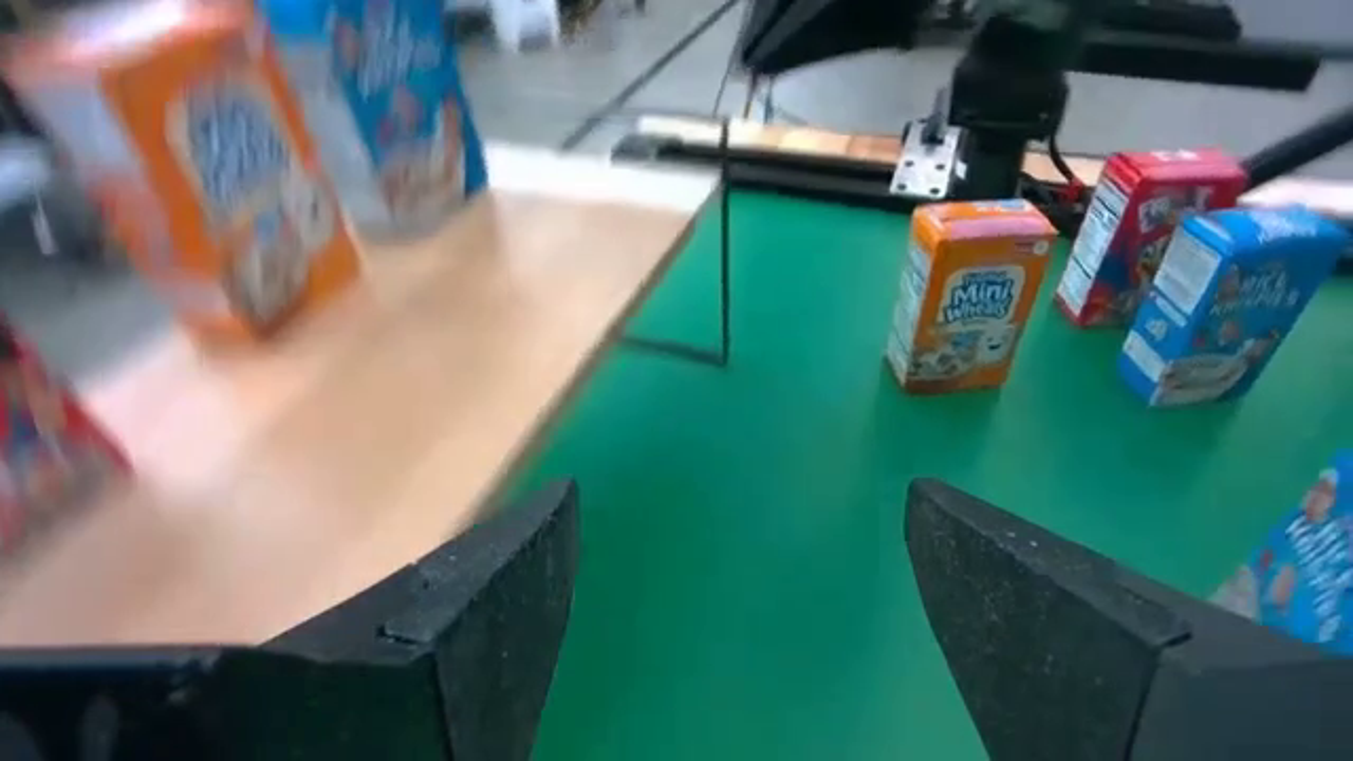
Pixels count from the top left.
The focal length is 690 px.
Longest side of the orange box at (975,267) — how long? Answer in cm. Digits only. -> 12.7
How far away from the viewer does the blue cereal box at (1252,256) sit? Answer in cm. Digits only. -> 37.7
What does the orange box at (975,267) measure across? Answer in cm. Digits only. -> 7.8
